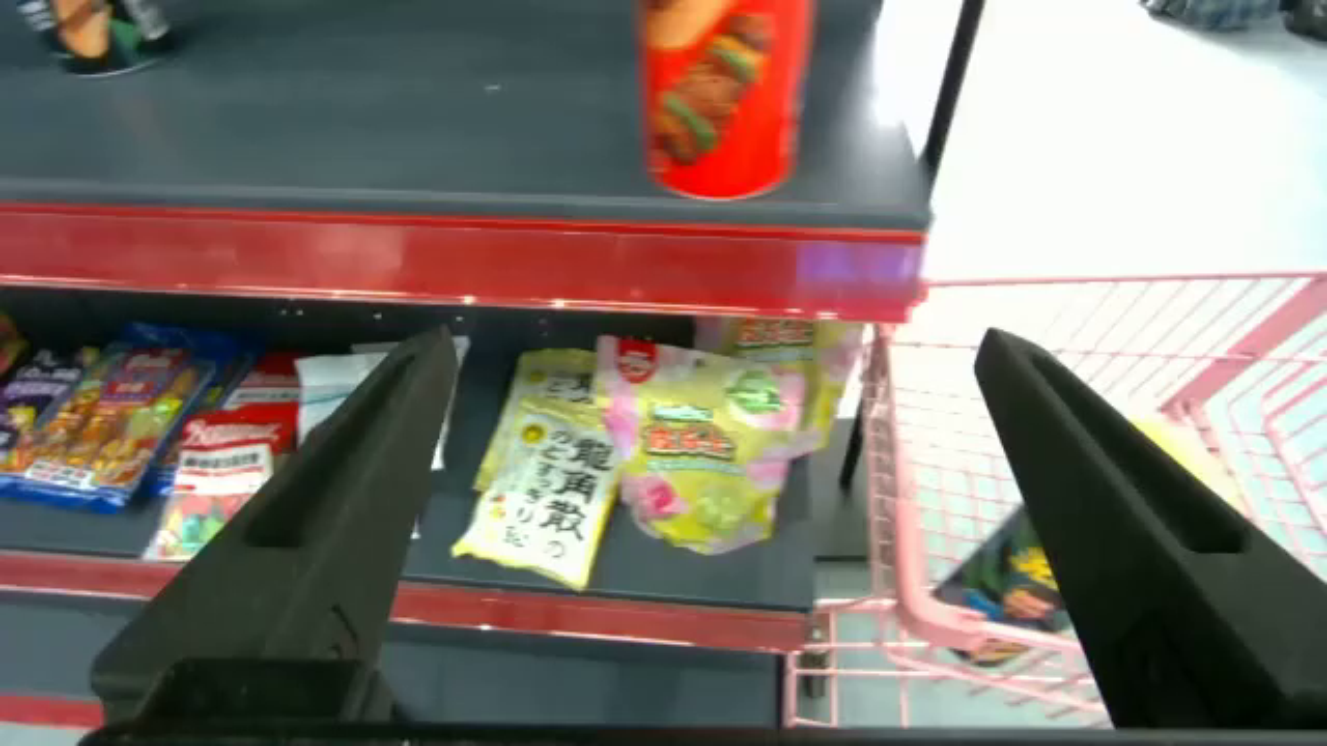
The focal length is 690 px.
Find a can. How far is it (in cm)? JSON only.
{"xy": [726, 44], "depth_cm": 24.3}
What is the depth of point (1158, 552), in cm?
7.6
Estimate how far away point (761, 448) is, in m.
0.534
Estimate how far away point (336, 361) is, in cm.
72.6
